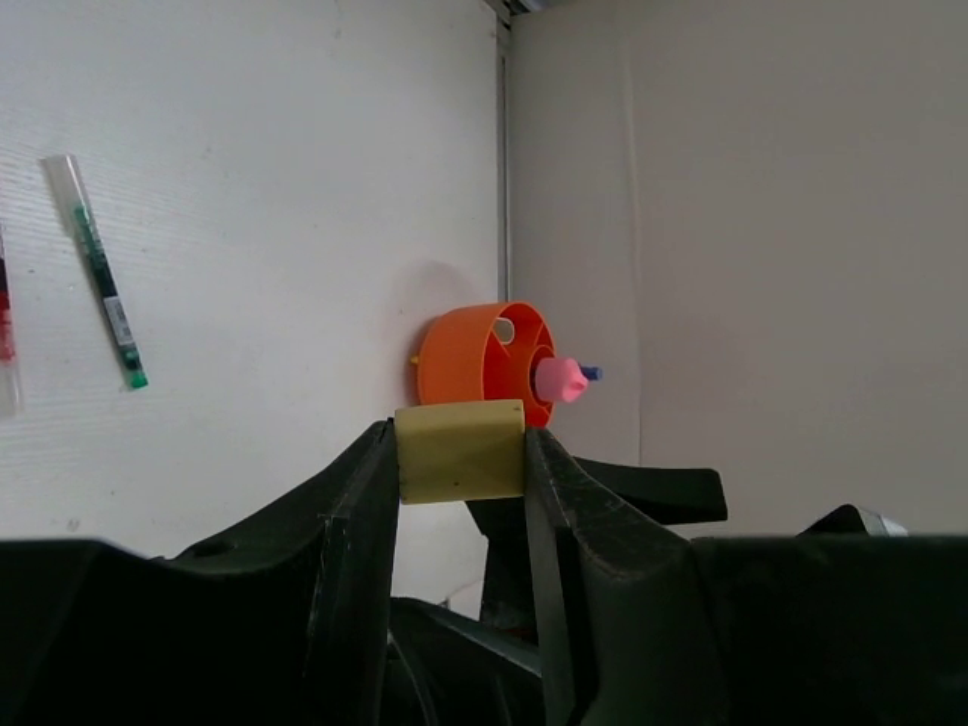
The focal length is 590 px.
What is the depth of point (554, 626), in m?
0.094
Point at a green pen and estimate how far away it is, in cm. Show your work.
Location: (62, 170)
Edges: (56, 156), (140, 388)
Span in pixels = sqrt((140 - 56)**2 + (388 - 156)**2) = 247 px
Real span ~ 14.2 cm
Distance = focal length * real span / span in pixels = 590 * 14.2 / 247 = 33.9 cm
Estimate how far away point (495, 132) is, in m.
0.728
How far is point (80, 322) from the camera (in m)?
0.348
